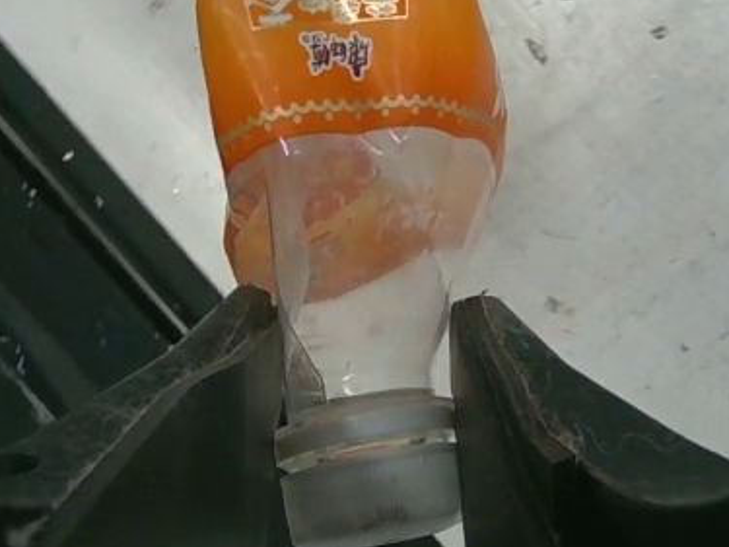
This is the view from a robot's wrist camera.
Guess how far pixel [483, 80] is from the lens. Use a full sentence. -> The distance from the camera to pixel [483, 80] is 5.0 inches.
If I'm looking through this camera, how far away is pixel [405, 374]? Use a full sentence. -> From the viewpoint of this photo, pixel [405, 374] is 5.4 inches away.
So how far away from us is pixel [580, 388] in this picture? Use a full sentence. -> The range from the camera to pixel [580, 388] is 3.9 inches.
Pixel [319, 291] from pixel [405, 374], distance? Use a full sentence. -> Going straight from pixel [319, 291] to pixel [405, 374] covers 0.8 inches.
